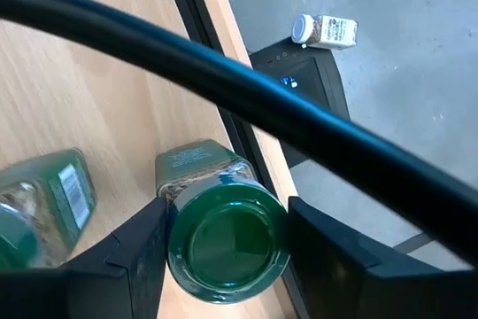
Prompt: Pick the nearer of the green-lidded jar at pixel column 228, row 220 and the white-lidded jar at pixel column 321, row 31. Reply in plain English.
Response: The green-lidded jar sits closer.

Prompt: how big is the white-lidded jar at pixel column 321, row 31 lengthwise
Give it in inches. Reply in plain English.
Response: I make the white-lidded jar at pixel column 321, row 31 about 4.3 in.

